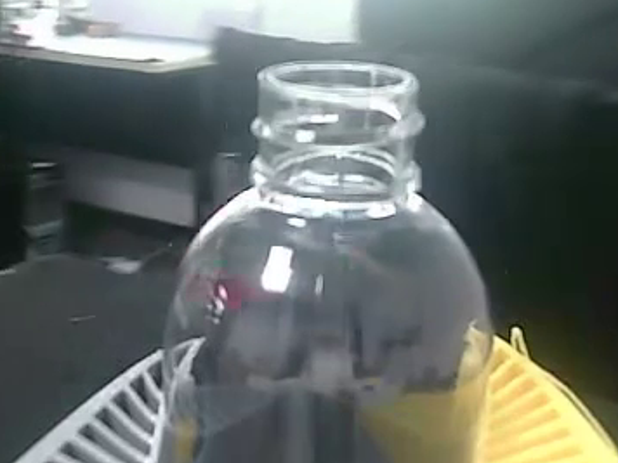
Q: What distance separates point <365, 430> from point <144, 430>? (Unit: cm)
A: 3.0 centimeters
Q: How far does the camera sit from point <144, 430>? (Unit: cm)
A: 10.2 centimeters
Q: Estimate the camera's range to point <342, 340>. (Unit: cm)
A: 8.9 centimeters
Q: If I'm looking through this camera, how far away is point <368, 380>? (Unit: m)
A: 0.089 meters
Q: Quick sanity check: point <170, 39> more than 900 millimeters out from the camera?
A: yes
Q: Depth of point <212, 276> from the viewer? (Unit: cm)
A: 9.6 centimeters
